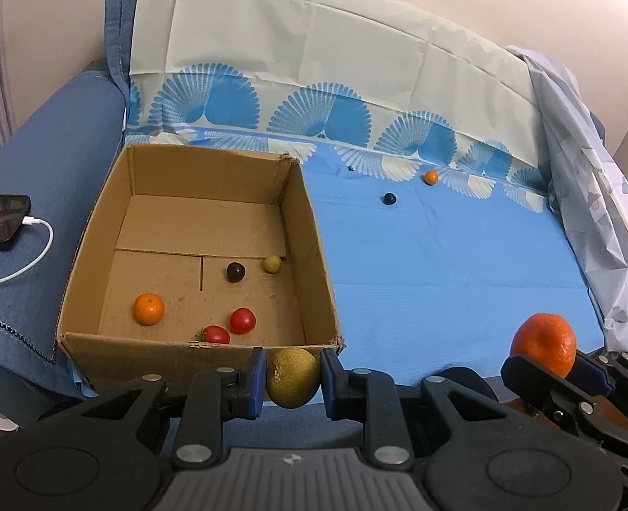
the spot at <368, 200> depth ... 28.3 inches
farther object (the spot at <493, 212> | the spot at <244, 406>) ... the spot at <493, 212>
the spot at <57, 37> depth ... 22.7 inches
camera range to the spot at <453, 9> ... 30.4 inches
further back: the spot at <71, 36> or the spot at <87, 193> ... the spot at <71, 36>
Distance (the spot at <244, 406>, the spot at <71, 36>) ... 41.4 inches
range the spot at <453, 9> to the spot at <57, 37> ... 45.9 inches
